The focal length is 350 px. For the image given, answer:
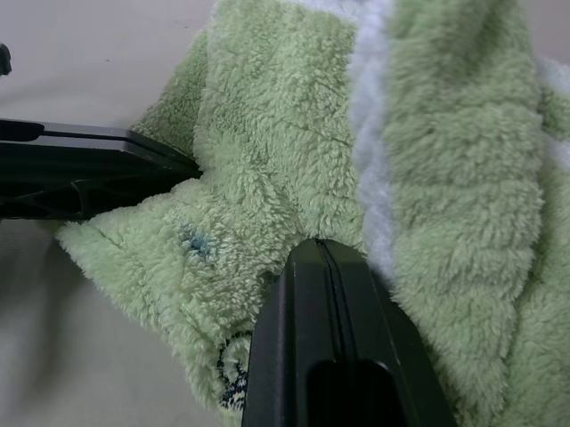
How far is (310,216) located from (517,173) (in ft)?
0.15

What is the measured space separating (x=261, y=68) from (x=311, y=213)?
0.142 ft

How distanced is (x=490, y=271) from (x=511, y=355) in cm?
1.7

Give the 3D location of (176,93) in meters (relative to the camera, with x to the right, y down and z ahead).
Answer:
(-0.037, -0.042, 0.124)

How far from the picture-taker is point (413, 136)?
0.06 metres

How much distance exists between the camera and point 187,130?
0.12m

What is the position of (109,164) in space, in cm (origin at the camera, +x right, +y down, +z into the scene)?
(-5.3, -1.5, 10.8)

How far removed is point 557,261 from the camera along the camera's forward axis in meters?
0.07

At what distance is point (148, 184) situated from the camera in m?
0.11

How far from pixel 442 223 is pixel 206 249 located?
2.17 inches

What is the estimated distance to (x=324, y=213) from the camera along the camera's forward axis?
0.09 m

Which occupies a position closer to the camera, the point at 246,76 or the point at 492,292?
the point at 492,292

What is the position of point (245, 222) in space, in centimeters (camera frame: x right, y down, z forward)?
(-0.9, 0.3, 9.4)

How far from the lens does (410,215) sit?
0.07m

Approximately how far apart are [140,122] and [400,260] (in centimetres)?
10.3

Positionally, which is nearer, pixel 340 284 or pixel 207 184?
pixel 340 284

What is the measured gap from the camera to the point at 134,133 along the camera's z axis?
0.11 meters

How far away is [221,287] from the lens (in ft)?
0.27

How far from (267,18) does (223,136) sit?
0.119 feet

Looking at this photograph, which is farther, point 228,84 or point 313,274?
point 228,84

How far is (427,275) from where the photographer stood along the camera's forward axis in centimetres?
6.8
